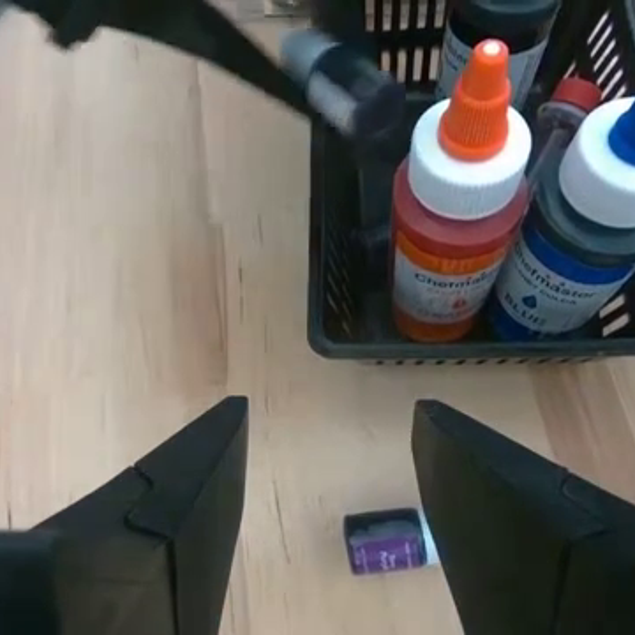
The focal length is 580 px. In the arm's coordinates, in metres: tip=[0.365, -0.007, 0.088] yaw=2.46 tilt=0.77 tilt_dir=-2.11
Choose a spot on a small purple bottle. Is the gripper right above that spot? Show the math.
Small purple bottle: at (385, 540)
Where the gripper would land: (359, 485)
Offset right in the image: about 0.007 m
Offset up in the image: about -0.019 m
Image right, in the arm's axes = (cos(yaw), sin(yaw)) = (cos(2.46), sin(2.46)) = (-0.777, 0.630)
Image up, in the arm's axes = (-sin(yaw), cos(yaw)) = (-0.630, -0.777)
Move = offset right * image right + offset up * image up = 0.007 * (-0.777, 0.630) + (-0.019) * (-0.630, -0.777) = (0.007, 0.019) m
Target = tip + move = (0.365, -0.007) + (0.007, 0.019) = (0.372, 0.012) m
Length of the move = sqrt(0.007^2 + 0.019^2) = 0.02025 m
Lined up (within 0.02 m)? 0.02025 >= 0.02, so no
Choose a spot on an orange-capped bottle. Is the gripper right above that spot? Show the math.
Orange-capped bottle: at (455, 194)
Where the gripper would land: (359, 485)
Offset right in the image: about 0.028 m
Offset up in the image: about 0.053 m
Image right, in the arm's axes = (cos(yaw), sin(yaw)) = (cos(2.46), sin(2.46)) = (-0.777, 0.630)
Image up, in the arm's axes = (-sin(yaw), cos(yaw)) = (-0.630, -0.777)
Move = offset right * image right + offset up * image up = 0.028 * (-0.777, 0.630) + 0.053 * (-0.630, -0.777) = (-0.055, -0.024) m
Target = tip + move = (0.365, -0.007) + (-0.055, -0.024) = (0.310, -0.031) m
Length of the move = sqrt((-0.055)^2 + (-0.024)^2) = 0.060 m
Lined up (within 0.02 m)? 0.060 >= 0.02, so no
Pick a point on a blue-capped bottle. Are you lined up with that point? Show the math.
Blue-capped bottle: at (620, 194)
Where the gripper would land: (359, 485)
Offset right in the image: about 0.063 m
Offset up in the image: about 0.050 m
Image right, in the arm's axes = (cos(yaw), sin(yaw)) = (cos(2.46), sin(2.46)) = (-0.777, 0.630)
Image up, in the arm's axes = (-sin(yaw), cos(yaw)) = (-0.630, -0.777)
Move = offset right * image right + offset up * image up = 0.063 * (-0.777, 0.630) + 0.050 * (-0.630, -0.777) = (-0.080, 0.001) m
Target = tip + move = (0.365, -0.007) + (-0.080, 0.001) = (0.285, -0.006) m
Length of the move = sqrt((-0.080)^2 + 0.001^2) = 0.080 m
Lined up (within 0.02 m)? 0.080 >= 0.02, so no
